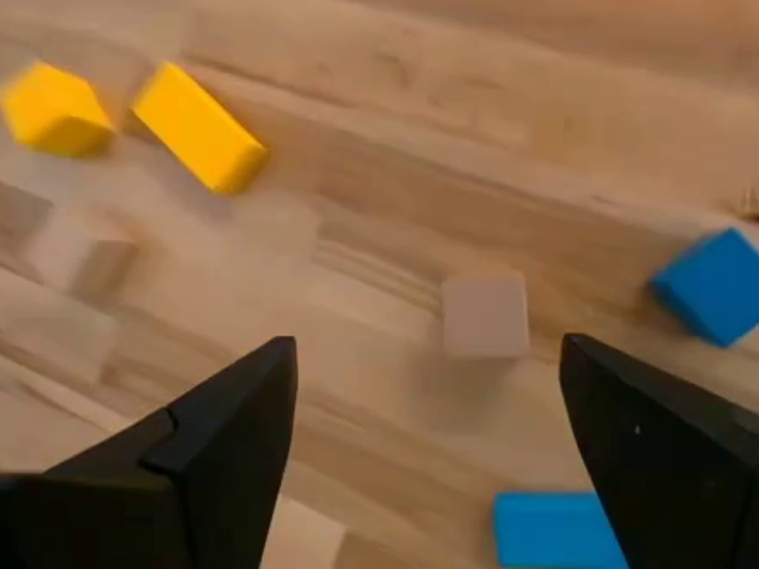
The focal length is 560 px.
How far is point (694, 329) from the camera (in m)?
0.20
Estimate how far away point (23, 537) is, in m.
0.04
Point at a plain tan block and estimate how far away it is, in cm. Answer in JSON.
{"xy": [484, 295], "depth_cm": 21.9}
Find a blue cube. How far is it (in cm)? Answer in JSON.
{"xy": [720, 287], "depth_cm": 18.5}
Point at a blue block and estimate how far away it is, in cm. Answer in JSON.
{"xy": [552, 528], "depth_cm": 21.5}
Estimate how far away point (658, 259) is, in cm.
21.6
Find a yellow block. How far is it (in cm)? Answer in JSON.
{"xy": [213, 146], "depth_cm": 24.9}
